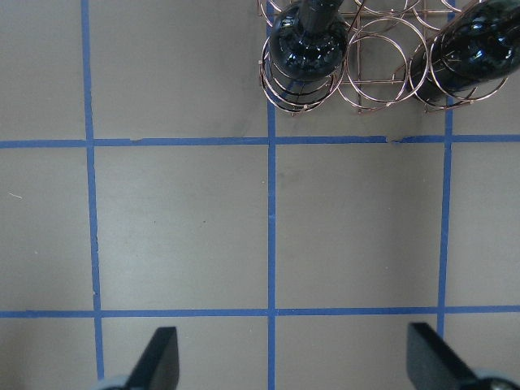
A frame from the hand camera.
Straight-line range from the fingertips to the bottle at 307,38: 25 cm.
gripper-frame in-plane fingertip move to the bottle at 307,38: Right by 3 cm; up by 17 cm.
